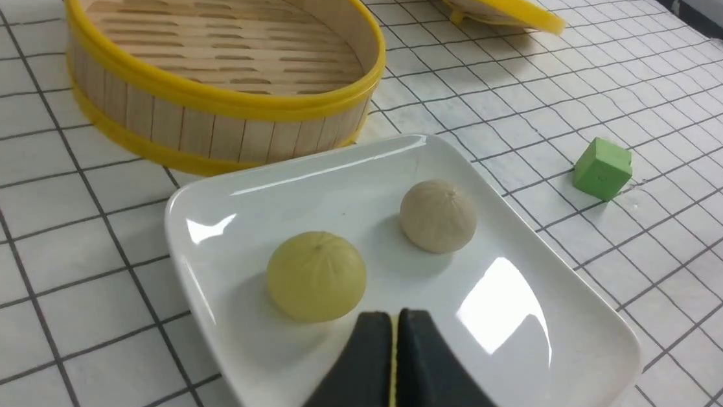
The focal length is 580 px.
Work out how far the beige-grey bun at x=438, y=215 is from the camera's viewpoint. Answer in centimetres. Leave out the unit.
36.8
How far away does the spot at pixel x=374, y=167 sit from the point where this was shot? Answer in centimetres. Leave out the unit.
43.9
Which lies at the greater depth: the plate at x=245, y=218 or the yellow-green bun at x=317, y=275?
plate
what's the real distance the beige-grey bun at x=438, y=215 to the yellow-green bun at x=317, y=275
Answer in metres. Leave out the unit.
0.101
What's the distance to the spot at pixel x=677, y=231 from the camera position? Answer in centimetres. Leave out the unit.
52.3
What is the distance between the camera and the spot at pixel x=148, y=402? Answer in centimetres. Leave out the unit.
28.1
